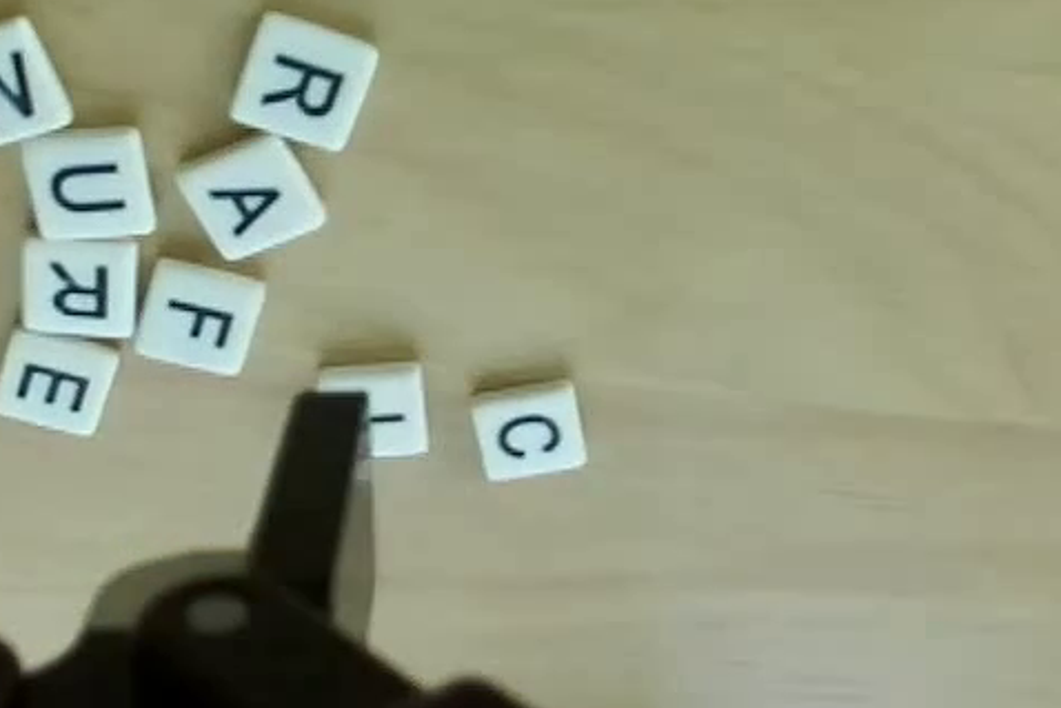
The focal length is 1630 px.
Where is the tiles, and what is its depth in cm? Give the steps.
Pixel: (198, 316)
Edges: (145, 302), (253, 334)
Size in pixels = sqrt((253 - 145)**2 + (334 - 302)**2) = 113 px
True size ~ 1.9 cm
Distance = focal length * true size / size in pixels = 1630 * 1.9 / 113 = 27.4 cm
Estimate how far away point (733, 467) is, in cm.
31.0
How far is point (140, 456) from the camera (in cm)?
29.8
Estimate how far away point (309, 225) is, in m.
0.27
